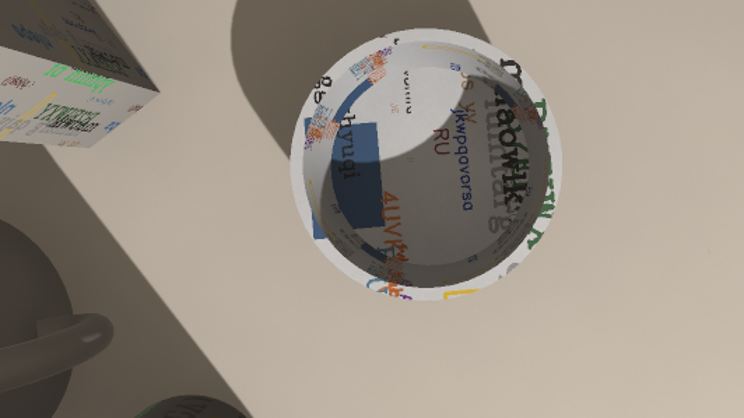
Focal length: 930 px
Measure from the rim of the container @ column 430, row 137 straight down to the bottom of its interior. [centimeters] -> 4.3
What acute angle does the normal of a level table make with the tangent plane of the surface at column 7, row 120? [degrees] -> 0
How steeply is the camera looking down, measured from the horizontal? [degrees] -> 85
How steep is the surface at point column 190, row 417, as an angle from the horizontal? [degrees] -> 90
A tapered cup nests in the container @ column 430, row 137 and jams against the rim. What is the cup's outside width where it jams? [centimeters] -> 7.0
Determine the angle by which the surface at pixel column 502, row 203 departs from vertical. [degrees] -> 90
